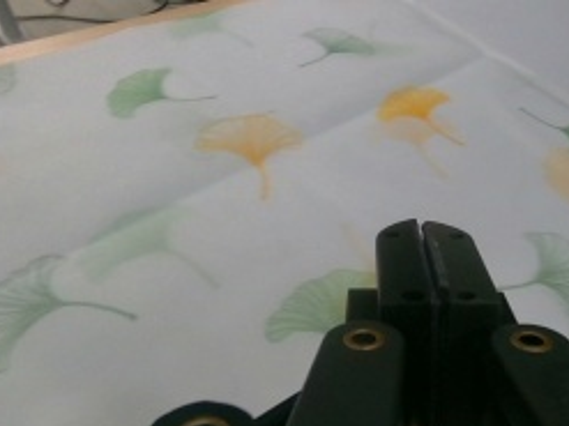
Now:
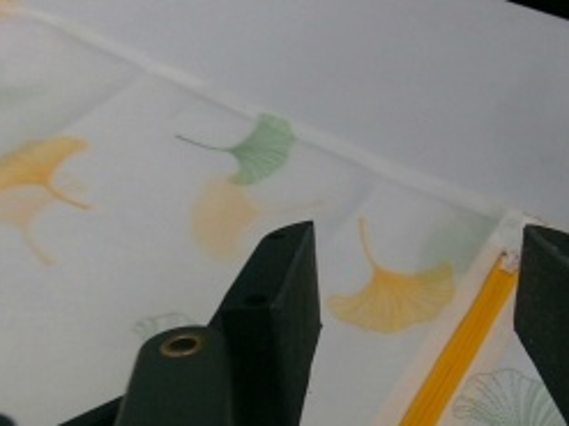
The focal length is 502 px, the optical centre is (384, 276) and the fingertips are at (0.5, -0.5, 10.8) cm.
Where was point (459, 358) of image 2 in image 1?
out of view
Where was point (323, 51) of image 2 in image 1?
out of view
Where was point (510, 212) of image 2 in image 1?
out of view
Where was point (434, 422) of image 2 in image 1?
out of view
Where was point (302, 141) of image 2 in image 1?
out of view
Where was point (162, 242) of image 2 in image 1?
[527, 183]
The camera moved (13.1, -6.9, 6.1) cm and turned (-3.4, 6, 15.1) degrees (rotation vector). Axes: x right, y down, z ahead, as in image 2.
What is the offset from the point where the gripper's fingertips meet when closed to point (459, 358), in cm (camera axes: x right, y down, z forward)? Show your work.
Same point in image 1: out of view, so can't triangulate
Depth by eye ≈ 19.2 cm
Right of the camera = (x - centre x) · depth / focal length = (459 - 384) · 19.2 / 502 = 2.9 cm
Down from the camera = (y - centre y) · depth / focal length = (358 - 276) · 19.2 / 502 = 3.1 cm
Offset = (right, down, depth) - fingertips = (2.9, 3.1, 19.2) - (0.5, -0.5, 10.8) = (2.4, 3.6, 8.4) cm
Is that point where the fingertips would close? no
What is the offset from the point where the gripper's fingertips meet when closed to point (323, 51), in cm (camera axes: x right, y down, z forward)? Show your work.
Same point in image 1: out of view, so can't triangulate
Depth by eye ≈ 31.8 cm
Right of the camera ≈ -3.9 cm
Down from the camera ≈ -14.4 cm
Offset = (right, down, depth) - fingertips = (-3.9, -14.4, 31.8) - (0.5, -0.5, 10.8) = (-4.4, -13.9, 21.0) cm
Is that point where the fingertips would close? no
